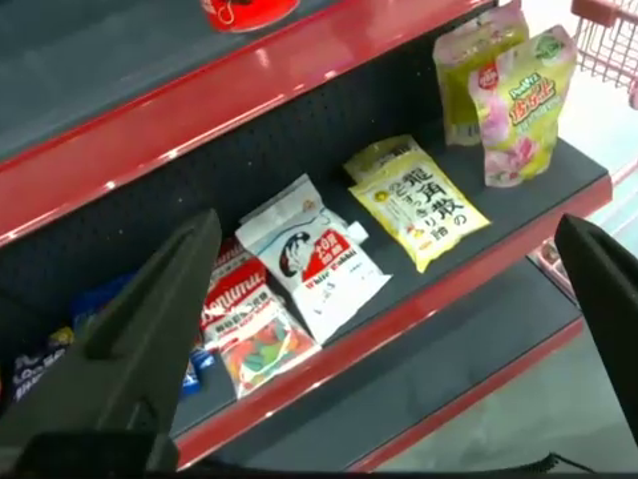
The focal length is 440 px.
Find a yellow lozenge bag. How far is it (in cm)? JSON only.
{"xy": [520, 85], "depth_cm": 60.1}
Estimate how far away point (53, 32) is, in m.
0.362
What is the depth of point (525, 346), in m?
0.951
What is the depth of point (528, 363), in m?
0.980
